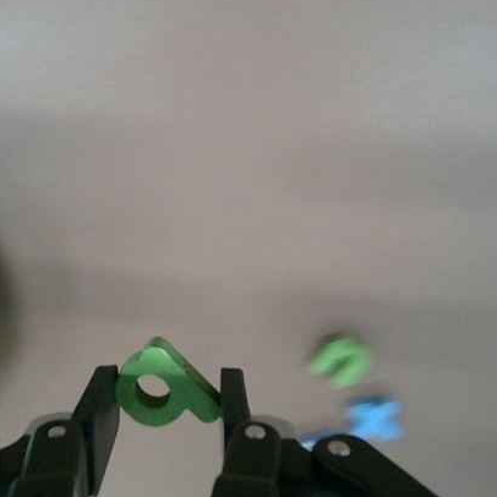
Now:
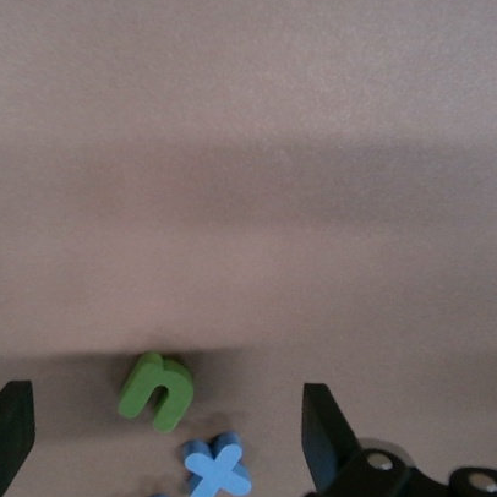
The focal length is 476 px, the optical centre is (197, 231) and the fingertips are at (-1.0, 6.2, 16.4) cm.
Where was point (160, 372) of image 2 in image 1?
[348, 347]
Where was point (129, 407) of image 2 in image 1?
[317, 367]
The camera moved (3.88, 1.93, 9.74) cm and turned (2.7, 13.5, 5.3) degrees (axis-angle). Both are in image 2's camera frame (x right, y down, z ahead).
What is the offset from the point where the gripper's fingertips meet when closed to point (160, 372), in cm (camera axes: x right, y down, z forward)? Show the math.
In image 1: (348, 347)
Lens distortion: small
Corrected for the turn = (348, 347) rotated by (-2.7, -13.5, -5.3) degrees = (243, 356)
Disparity in x = 243 - 160 = 83 px
Pixels from centre = 243 - 197 = 46 px
Depth = (focal length * move right - pixels from centre * move ahead) / disparity = (476 * 3.88 - 46 * 9.74) / 83 = (1846.88 - 448.04) / 83 = 1398.84 / 83 = 16.9 cm
Right of the camera = (x - centre x) * depth / focal length = (160 - 197) * 16.9 / 476 = -1.3 cm
Down from the camera = (y - centre y) * depth / focal length = (372 - 231) * 16.9 / 476 = 5.0 cm
From the fingertips = (right, down, depth) - fingertips = (-1.3, 5.0, 16.9) - (-1.0, 6.2, 16.4) = (-0.3, -1.2, 0.5) cm
Between the fingers? maybe
